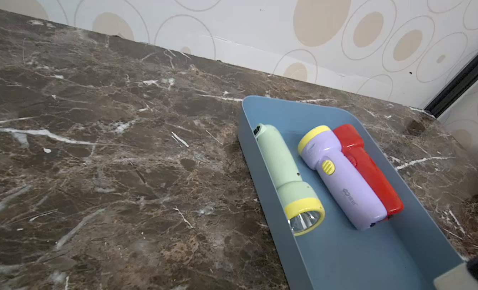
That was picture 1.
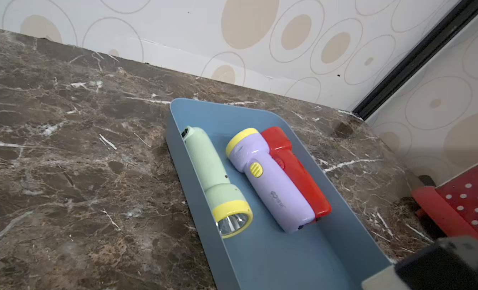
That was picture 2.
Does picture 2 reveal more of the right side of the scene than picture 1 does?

yes

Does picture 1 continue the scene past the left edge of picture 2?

yes

